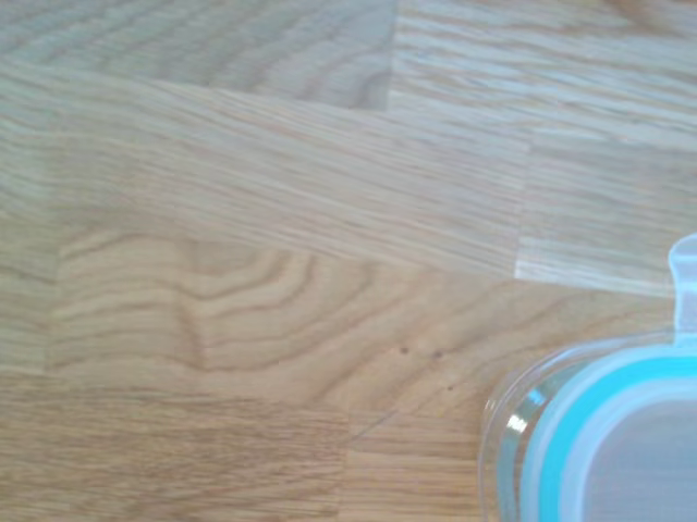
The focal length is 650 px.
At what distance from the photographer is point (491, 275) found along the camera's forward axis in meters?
0.224

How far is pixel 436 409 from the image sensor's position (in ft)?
0.733

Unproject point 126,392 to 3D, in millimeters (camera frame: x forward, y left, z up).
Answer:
(216, 76, -42)

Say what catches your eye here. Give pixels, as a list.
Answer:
- lid [621,436]
- clear container wall [503,418]

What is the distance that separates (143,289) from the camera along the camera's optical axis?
8.51 inches

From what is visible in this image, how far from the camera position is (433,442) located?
22.3 cm

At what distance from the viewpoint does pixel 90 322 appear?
21.5 centimetres

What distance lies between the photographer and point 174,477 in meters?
0.217

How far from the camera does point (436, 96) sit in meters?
0.222

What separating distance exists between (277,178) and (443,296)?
0.069 meters

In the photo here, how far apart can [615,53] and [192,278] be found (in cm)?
16.3

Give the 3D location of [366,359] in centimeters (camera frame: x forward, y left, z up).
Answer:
(22.1, -0.3, -3.2)

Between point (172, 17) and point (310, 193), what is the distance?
2.87 inches

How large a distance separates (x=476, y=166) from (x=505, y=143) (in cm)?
1.3

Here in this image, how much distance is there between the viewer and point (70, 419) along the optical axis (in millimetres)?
215
